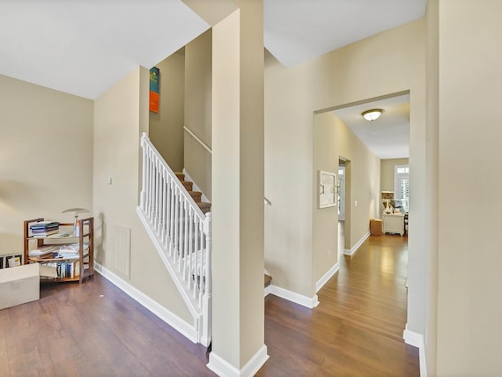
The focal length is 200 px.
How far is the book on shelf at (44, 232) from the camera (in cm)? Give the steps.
Edges: (29, 232), (58, 231)
Actual span: about 39.0 cm
Apparent span = sqrt((58 - 29)^2 + (232 - 231)^2) = 29 px
Depth = focal length * actual span / apparent span = 200 * 39.0 / 29 = 269.0 cm
